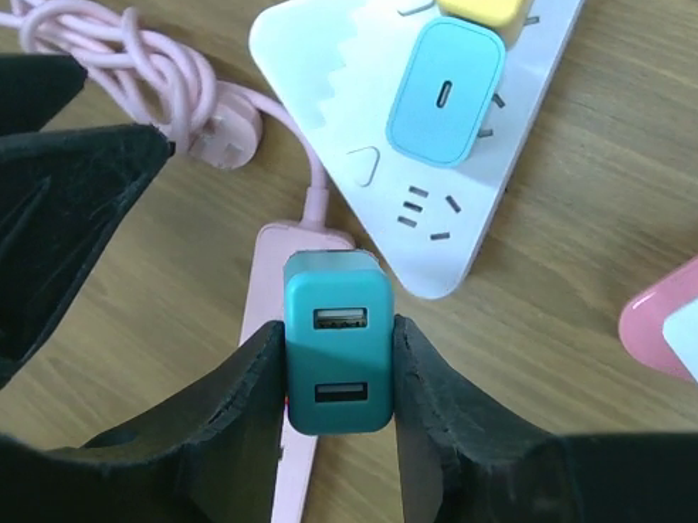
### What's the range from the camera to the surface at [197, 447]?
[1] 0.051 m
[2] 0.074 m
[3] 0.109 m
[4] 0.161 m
2

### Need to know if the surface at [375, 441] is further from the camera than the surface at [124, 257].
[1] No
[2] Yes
1

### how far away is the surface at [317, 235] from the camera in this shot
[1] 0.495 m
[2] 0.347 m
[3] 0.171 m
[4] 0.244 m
4

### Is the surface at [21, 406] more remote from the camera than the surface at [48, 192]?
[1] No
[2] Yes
2

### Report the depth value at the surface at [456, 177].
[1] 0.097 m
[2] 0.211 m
2

